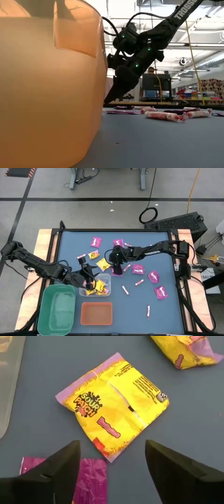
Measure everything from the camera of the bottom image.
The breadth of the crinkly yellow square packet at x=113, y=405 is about 79mm.
